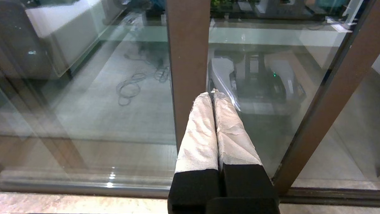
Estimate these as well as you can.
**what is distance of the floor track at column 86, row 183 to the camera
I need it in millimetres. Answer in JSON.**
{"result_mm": 1008}

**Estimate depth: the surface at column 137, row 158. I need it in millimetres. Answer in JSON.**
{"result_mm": 839}

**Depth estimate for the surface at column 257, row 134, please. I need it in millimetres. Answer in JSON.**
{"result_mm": 705}

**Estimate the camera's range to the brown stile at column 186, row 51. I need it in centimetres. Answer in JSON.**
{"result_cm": 45.1}

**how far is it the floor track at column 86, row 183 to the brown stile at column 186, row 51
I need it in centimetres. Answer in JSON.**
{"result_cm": 90.5}

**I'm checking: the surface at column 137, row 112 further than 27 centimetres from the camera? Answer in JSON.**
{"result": true}

